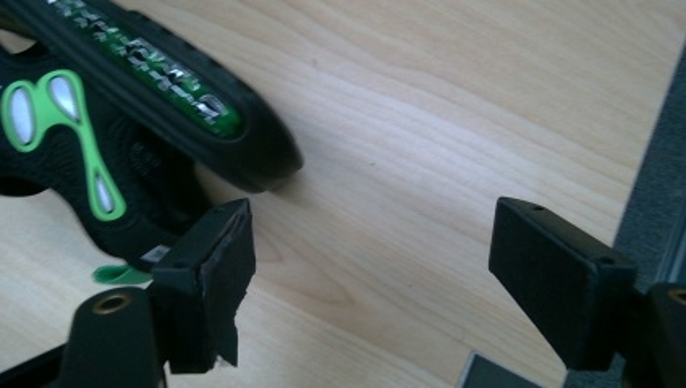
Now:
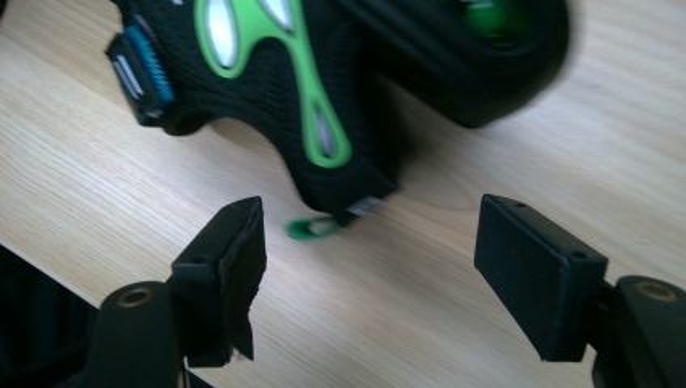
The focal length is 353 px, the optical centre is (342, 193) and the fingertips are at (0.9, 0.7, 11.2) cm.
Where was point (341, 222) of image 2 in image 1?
[141, 268]
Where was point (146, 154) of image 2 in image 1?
out of view
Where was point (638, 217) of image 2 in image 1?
[406, 264]
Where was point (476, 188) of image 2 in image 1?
[281, 242]
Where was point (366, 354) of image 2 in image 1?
out of view
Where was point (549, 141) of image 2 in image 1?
[339, 205]
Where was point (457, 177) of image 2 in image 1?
[266, 233]
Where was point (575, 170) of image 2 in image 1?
[358, 227]
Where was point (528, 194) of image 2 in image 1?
[323, 248]
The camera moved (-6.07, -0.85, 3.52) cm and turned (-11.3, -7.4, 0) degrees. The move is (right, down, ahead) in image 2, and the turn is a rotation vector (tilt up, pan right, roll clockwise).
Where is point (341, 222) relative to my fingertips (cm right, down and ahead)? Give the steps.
In image 1: (141, 268)
Lens distortion: small
Corrected for the turn = (141, 268) rotated by (11.3, 7.4, 0) degrees = (201, 195)
Disparity in x = 201 - 341 = -140 px
Pixels from centre = 201 - 342 = -141 px
Depth = (focal length · move right - pixels from centre · move ahead) / disparity = (353 · (-6.07) - (-141) · 3.52) / (-140) = (-2142.71 - (-496.32)) / (-140) = -1646.39 / (-140) = 11.8 cm
Right of the camera = (x - centre x) · depth / focal length = (341 - 342) · 11.8 / 353 = 0.0 cm
Down from the camera = (y - centre y) · depth / focal length = (222 - 193) · 11.8 / 353 = 1.0 cm
From the fingertips = (right, down, depth) - fingertips = (0.0, 1.0, 11.8) - (0.9, 0.7, 11.2) = (-0.9, 0.3, 0.6) cm
Between the fingers? yes
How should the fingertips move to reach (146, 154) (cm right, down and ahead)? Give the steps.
In image 1: out of view, so can't triangulate
Depth by eye ≈ 15.4 cm
Right of the camera = (x - centre x) · depth / focal length = (146 - 342) · 15.4 / 353 = -8.6 cm
Down from the camera = (y - centre y) · depth / focal length = (154 - 193) · 15.4 / 353 = -1.7 cm
From the fingertips = (right, down, depth) - fingertips = (-8.6, -1.7, 15.4) - (0.9, 0.7, 11.2) = (-9.5, -2.4, 4.2) cm
Between the fingers? no
